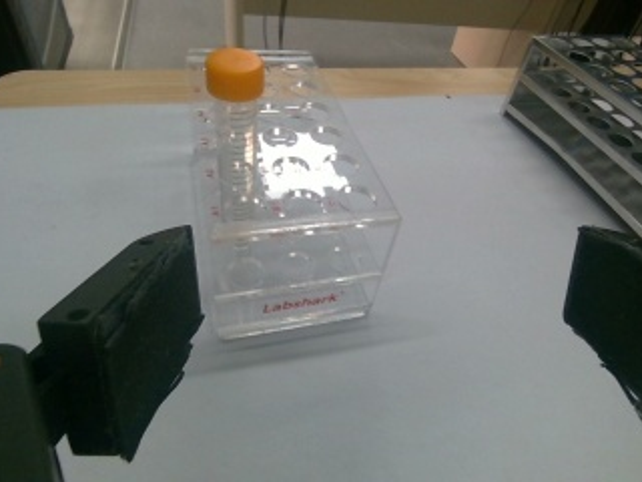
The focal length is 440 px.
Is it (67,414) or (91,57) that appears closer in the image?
(67,414)

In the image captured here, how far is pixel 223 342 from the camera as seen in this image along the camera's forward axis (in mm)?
212

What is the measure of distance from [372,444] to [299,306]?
7.0cm

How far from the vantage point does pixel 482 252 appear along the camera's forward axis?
0.903 ft

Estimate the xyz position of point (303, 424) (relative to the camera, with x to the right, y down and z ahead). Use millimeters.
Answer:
(-7, 80, 189)

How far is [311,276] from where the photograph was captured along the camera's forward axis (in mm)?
202

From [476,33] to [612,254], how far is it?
84.88 inches

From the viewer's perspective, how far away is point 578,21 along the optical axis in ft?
5.184

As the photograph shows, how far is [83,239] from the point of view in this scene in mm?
247

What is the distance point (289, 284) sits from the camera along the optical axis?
0.200 metres

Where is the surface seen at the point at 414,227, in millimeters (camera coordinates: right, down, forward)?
(61, -9, 284)

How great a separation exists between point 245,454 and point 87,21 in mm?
2375

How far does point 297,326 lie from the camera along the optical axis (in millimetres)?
221

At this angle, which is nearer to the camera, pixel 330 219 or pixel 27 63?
pixel 330 219

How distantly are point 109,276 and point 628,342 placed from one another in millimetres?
97

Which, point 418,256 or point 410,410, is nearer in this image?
point 410,410

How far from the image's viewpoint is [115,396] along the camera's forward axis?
6.6 centimetres

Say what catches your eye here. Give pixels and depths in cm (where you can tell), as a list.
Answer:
- clear rack (295, 213)
- capped tube (235, 111): 16.0 cm
